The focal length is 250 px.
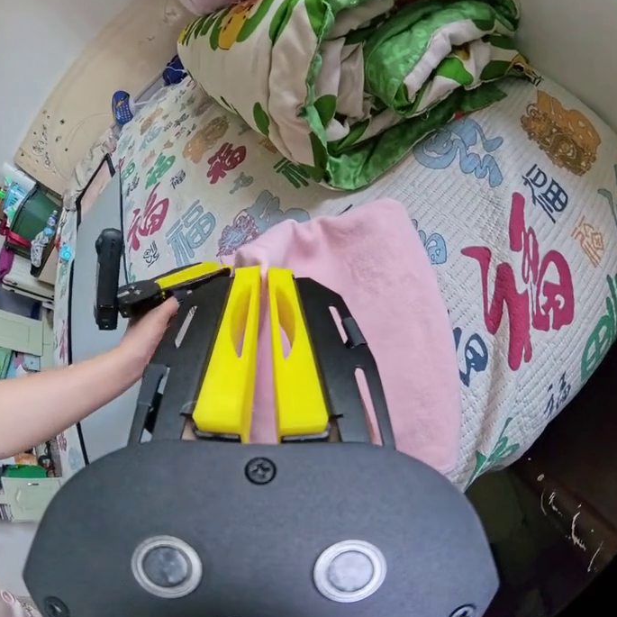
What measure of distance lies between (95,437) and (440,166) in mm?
1338

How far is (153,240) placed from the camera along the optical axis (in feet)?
2.443

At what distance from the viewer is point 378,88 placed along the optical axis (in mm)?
359

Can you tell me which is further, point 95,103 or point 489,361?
point 95,103

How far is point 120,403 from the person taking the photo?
0.620 metres

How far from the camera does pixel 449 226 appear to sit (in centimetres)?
43.1

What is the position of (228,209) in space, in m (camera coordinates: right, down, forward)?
(-0.216, -0.271, 0.637)

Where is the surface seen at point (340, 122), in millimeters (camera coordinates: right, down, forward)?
(79, -375, 437)

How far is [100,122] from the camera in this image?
1389 millimetres

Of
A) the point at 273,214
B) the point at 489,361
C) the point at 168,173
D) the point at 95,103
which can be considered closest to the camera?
the point at 489,361

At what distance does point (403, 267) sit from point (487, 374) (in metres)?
0.231

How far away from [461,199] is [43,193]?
3277mm

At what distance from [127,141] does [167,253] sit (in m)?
1.401

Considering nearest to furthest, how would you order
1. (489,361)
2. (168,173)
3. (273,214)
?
1. (489,361)
2. (273,214)
3. (168,173)

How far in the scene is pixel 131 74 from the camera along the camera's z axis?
121.9cm

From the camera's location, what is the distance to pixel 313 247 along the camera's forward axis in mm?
406

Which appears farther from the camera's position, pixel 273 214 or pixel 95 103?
pixel 95 103

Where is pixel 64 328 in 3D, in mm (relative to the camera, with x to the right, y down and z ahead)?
(-1350, 160, 1004)

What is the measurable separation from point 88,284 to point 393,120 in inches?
53.64

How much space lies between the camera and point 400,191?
1.574 ft

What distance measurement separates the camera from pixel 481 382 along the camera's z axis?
0.365 m

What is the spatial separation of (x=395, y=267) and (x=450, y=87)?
36.8cm
